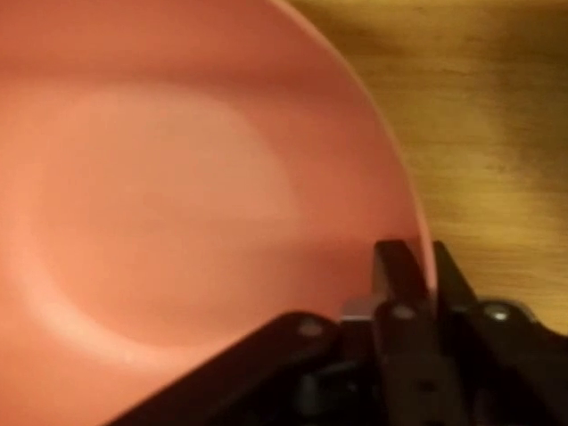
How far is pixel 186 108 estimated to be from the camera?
7.73 inches

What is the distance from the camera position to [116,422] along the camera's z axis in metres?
0.096

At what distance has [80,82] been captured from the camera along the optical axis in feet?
0.636

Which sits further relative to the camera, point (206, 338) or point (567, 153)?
point (206, 338)

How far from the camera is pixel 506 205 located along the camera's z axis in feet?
0.651

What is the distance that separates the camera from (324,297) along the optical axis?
0.200m

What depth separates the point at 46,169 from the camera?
0.207 meters

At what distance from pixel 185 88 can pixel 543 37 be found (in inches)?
4.06

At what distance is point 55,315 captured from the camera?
0.713ft

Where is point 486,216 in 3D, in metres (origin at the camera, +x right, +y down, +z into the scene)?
(0.062, 0.001, 0.200)

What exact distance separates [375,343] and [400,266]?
36mm

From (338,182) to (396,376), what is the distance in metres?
0.093

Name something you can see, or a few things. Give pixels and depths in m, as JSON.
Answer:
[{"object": "linkages", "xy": [176, 422], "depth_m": 0.095}]

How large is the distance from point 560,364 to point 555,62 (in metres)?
0.110

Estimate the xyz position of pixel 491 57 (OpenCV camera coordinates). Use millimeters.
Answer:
(59, -44, 187)

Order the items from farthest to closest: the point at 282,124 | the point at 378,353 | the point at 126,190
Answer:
1. the point at 126,190
2. the point at 282,124
3. the point at 378,353

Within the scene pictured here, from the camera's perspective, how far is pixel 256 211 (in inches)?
8.05

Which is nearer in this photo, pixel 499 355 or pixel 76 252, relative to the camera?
pixel 499 355
